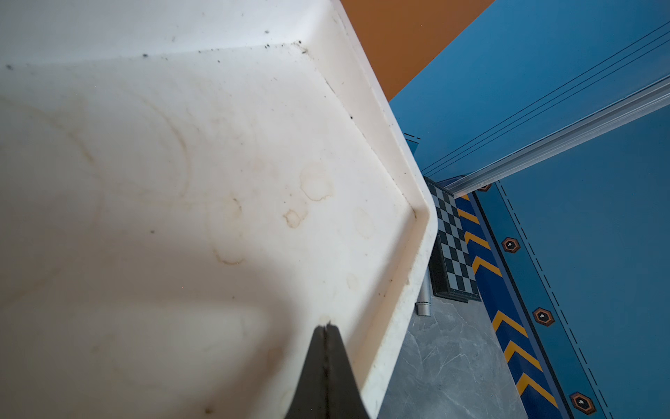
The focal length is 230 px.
1. Which is closest to the camera between the point at (513,320) and the point at (91,200)? Tell me briefly.
The point at (91,200), by the look of it.
2. what depth is the point at (190,320) at
Use centimetres. Answer in a sentence.
I'd say 8.9 cm.
3. How much farther from the viewer is the point at (469,189) than the point at (141,162)? Use centimetres. Tell me briefly.
Roughly 70.6 cm farther from the camera.
4. Distance of the point at (265,191) from the lens? Use centimetres. Tell me briefly.
11.9 cm, roughly.
5. Give me the depth of the point at (164,290). Use centimetres. Tell me briefly.
8.5 cm, roughly.
6. How far apart are the point at (513,320) and the point at (164,290) in real space, point to point? Use centimetres. Tell me briefly.
Around 91.0 cm.
